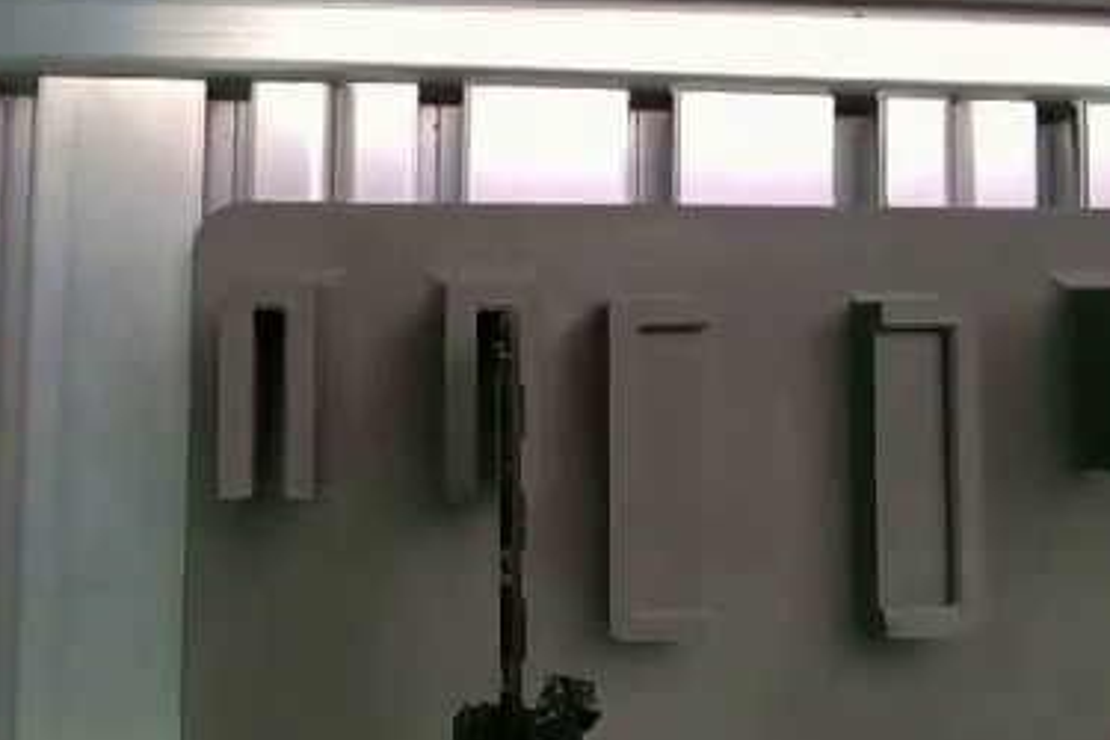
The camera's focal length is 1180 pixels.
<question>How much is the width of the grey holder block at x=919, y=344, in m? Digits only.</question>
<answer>0.021</answer>
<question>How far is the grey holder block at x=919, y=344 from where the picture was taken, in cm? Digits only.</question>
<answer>20.6</answer>
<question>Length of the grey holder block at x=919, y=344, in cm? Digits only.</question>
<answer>5.8</answer>
